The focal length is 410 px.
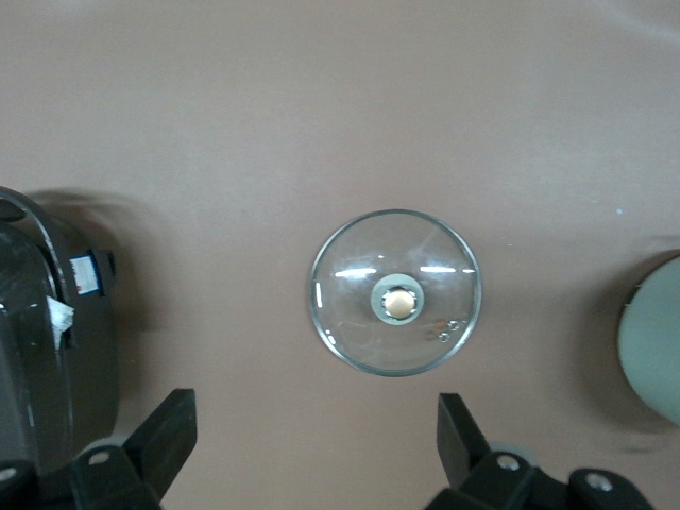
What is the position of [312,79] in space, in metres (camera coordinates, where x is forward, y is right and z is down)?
(0.561, -0.042, -0.247)

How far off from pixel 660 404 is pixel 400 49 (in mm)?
567

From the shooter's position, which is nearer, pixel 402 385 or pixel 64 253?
pixel 64 253

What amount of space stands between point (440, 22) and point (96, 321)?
59.5 cm

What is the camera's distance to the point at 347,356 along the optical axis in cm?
59.7

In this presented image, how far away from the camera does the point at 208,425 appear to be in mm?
617

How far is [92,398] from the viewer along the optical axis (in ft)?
1.687

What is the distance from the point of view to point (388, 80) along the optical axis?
0.558 metres

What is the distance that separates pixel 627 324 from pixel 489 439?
0.816ft

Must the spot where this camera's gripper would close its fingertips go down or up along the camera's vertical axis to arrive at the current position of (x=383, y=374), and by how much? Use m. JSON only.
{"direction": "down", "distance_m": 0.105}

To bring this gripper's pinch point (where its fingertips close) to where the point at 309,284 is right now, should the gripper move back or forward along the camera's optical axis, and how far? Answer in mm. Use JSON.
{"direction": "forward", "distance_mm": 426}

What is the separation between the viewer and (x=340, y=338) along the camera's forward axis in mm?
595

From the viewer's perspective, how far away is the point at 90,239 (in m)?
0.548

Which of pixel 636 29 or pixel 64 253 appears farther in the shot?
pixel 636 29

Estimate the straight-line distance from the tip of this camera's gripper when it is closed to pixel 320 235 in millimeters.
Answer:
430

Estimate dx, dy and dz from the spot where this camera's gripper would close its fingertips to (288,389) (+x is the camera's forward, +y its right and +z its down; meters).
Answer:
(0.443, -0.071, 0.129)

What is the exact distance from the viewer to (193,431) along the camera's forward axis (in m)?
0.155

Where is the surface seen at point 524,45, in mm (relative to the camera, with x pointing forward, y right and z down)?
(548, 243, -288)

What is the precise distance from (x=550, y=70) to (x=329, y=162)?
0.322 m

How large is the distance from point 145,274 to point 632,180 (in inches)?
27.57

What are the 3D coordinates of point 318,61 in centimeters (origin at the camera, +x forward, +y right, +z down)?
(55.8, -3.4, -27.0)

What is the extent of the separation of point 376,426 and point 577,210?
42.1cm

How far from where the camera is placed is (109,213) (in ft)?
1.930

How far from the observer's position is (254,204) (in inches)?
22.86
